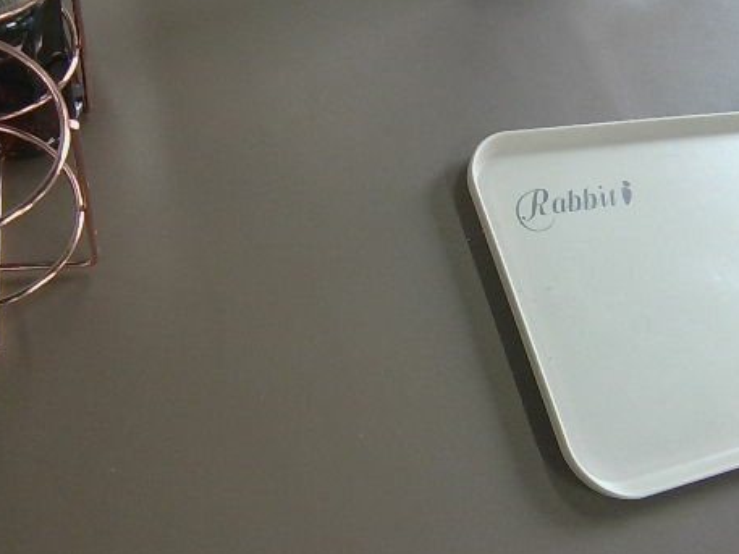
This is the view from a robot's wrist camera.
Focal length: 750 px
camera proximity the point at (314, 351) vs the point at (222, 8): point at (314, 351)
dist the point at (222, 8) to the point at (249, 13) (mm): 16
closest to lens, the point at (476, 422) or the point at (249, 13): point at (476, 422)
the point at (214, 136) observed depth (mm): 417
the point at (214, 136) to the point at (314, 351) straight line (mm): 134
